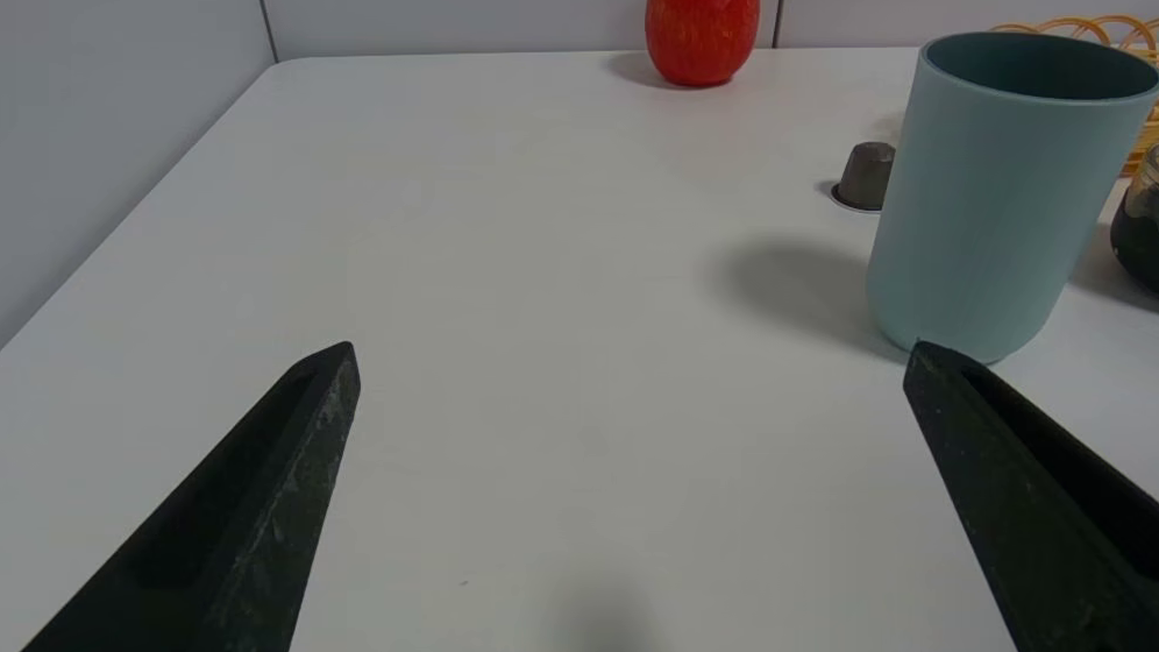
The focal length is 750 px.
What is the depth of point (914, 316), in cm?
27.4
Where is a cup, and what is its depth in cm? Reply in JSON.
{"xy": [1008, 197], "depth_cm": 23.2}
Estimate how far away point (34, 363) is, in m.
0.30
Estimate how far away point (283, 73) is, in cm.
56.9
